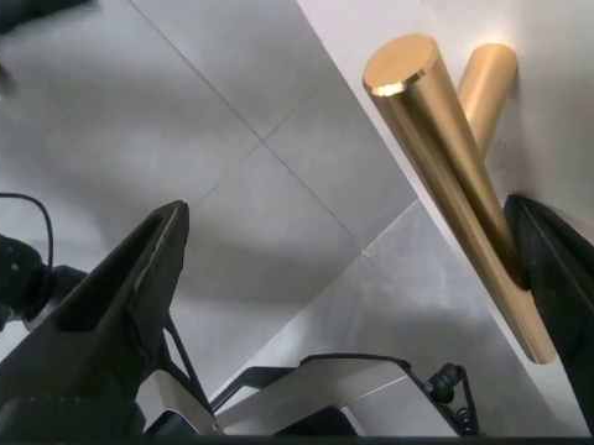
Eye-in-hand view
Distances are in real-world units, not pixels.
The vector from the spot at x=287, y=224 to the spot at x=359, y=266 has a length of 0.233 meters.
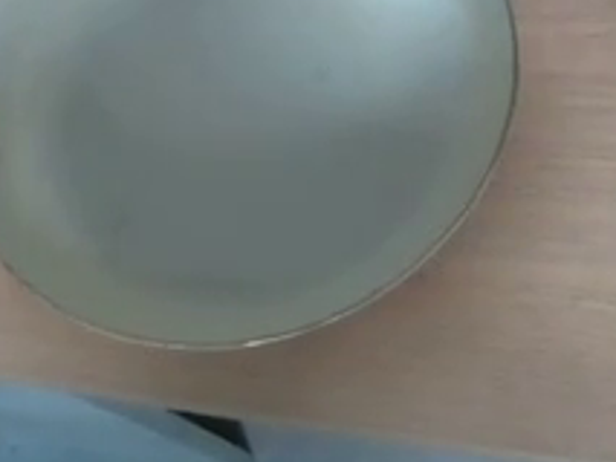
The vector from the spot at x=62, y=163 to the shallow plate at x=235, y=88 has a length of 0.055 meters.
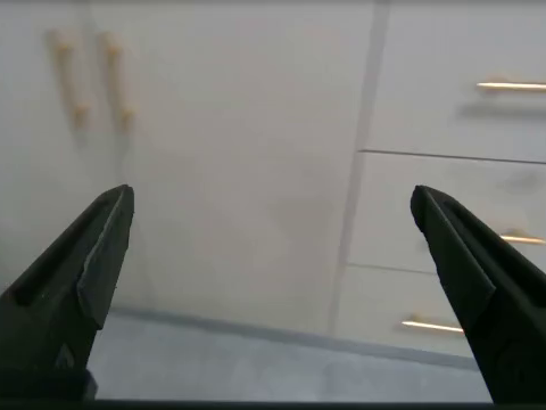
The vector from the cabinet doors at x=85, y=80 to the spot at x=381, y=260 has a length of 0.609 meters.
